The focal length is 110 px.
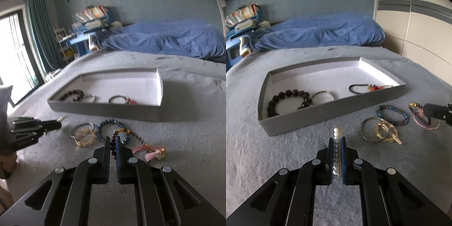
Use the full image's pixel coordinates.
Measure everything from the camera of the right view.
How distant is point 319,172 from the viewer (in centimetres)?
7.1

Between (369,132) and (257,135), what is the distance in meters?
0.175

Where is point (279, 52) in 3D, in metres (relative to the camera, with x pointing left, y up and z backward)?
(0.402, 0.417, -0.564)

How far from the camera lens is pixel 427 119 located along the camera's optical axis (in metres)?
0.178

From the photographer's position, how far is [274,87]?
22.6 cm

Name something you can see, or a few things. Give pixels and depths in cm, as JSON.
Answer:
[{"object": "pearl hairpin", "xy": [336, 139], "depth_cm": 11.8}, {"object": "grey tray", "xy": [310, 119], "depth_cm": 14.5}]

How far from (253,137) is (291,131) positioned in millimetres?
70

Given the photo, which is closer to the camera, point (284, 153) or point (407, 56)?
point (284, 153)

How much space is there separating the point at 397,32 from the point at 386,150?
1.772 m

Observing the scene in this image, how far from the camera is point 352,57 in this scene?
31.1cm

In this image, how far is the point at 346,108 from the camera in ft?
0.538

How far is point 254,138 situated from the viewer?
0.125 metres

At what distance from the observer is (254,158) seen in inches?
4.05

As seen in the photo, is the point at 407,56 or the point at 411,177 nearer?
the point at 411,177

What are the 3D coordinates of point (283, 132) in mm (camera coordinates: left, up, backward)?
(79, -28, -137)

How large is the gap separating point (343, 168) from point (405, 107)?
19.9 centimetres

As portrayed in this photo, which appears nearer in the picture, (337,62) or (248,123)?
(248,123)

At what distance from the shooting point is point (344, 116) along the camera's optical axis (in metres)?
0.172
